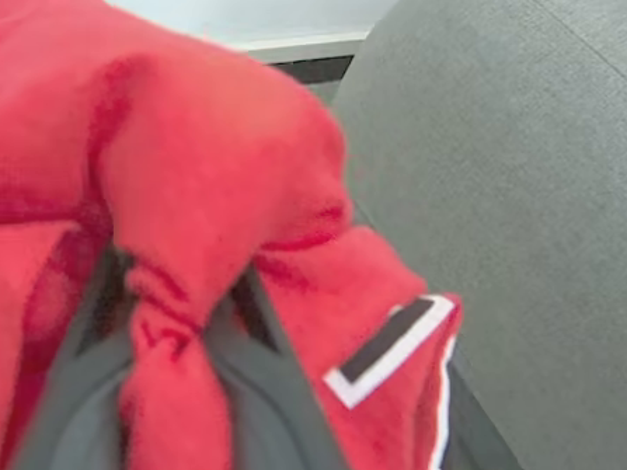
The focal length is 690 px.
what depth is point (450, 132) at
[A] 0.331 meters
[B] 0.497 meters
[B] 0.497 meters
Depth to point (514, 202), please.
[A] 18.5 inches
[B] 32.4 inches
[A] 18.5 inches
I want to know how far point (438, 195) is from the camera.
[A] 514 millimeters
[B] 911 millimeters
[A] 514 millimeters
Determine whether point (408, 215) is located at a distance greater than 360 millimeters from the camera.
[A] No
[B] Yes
[B] Yes
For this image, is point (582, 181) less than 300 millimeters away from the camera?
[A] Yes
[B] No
[B] No
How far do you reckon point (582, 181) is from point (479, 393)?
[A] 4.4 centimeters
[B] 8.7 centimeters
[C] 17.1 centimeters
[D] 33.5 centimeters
[C] 17.1 centimeters
